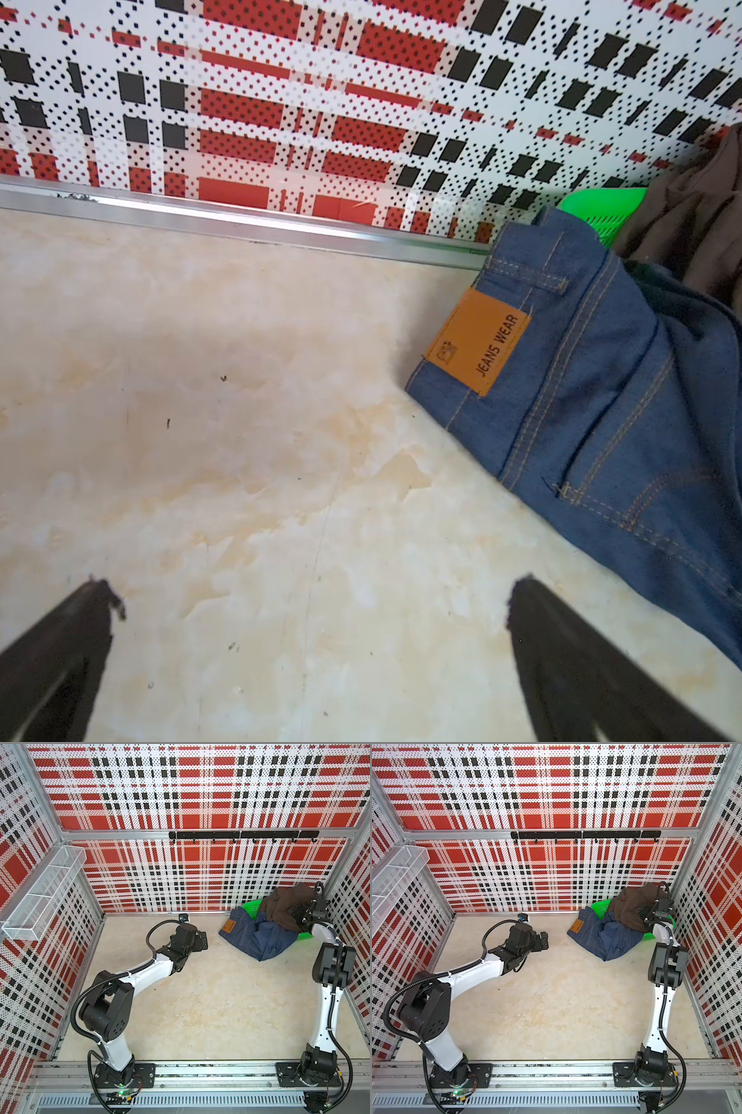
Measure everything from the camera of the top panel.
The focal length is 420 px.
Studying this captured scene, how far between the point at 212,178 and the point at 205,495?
0.937ft

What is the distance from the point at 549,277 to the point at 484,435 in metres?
0.115

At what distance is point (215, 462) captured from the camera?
0.257 m

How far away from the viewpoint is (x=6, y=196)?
29.8 cm

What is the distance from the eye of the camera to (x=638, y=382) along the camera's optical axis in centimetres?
28.4

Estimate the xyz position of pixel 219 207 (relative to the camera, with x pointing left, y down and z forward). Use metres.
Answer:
(0.148, -0.148, 0.387)

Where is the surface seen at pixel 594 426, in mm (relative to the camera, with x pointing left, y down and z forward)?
(-142, 34, 299)

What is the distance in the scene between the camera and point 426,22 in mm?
320

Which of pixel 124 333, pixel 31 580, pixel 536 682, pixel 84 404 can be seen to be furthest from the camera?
pixel 124 333

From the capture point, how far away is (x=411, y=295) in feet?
1.304

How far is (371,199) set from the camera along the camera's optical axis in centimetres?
44.7

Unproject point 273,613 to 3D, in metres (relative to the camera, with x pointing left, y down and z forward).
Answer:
(0.056, 0.128, 0.231)

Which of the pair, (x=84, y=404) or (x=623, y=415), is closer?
(x=84, y=404)

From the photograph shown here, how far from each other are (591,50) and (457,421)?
30.3cm

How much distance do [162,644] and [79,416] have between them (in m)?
0.134

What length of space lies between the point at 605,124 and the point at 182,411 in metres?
0.451

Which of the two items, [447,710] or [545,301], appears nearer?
[447,710]

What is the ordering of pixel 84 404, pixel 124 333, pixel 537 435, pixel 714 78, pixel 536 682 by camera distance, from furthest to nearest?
pixel 714 78 > pixel 537 435 > pixel 124 333 > pixel 84 404 > pixel 536 682

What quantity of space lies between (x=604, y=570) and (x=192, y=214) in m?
0.425

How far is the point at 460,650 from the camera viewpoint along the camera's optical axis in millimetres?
263

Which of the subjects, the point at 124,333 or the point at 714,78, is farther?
the point at 714,78

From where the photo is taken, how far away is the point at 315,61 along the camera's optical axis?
323 millimetres

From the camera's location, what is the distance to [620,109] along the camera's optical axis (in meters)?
0.420
